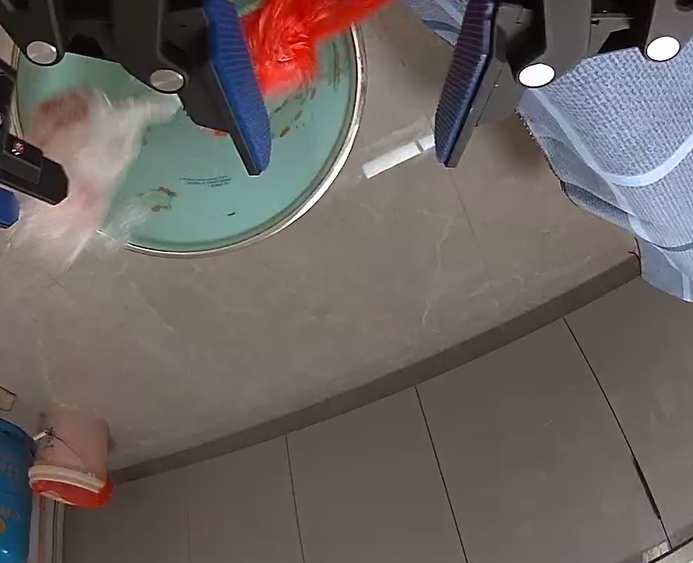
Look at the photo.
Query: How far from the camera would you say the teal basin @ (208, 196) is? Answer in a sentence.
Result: Its depth is about 12.8 inches.
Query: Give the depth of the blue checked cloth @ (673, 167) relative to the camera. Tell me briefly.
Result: Maybe 7.1 inches.
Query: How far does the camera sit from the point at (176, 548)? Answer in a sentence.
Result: Its depth is about 44.7 inches.
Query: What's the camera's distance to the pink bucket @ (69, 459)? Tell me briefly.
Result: Approximately 39.1 inches.
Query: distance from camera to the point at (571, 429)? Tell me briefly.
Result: 34.0 inches or so.
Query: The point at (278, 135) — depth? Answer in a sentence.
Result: It's roughly 14.0 inches from the lens.
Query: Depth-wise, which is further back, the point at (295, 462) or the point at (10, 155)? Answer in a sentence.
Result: The point at (295, 462) is farther.
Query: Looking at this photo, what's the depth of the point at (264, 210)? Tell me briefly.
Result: Looks like 11.4 inches.
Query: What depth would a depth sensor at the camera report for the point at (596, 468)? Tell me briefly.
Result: Roughly 30.9 inches from the viewpoint.
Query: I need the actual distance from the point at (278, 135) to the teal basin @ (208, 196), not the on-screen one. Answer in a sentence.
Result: That's roughly 3.2 inches.
